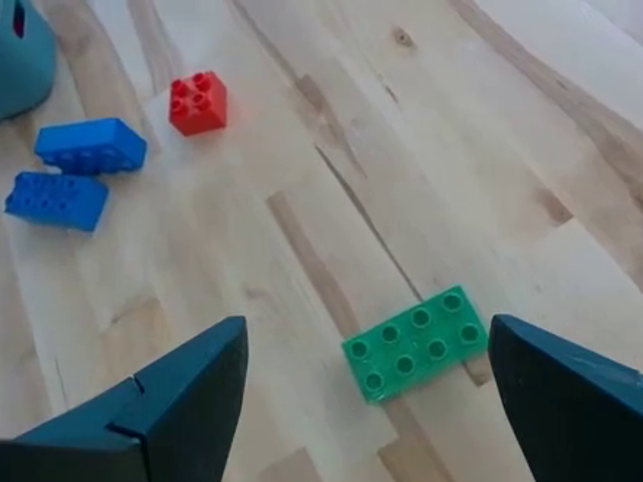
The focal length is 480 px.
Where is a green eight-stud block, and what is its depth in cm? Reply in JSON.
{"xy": [422, 342], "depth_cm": 21.8}
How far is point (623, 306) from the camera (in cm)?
21.8
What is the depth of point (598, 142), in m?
0.244
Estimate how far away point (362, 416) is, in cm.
23.5
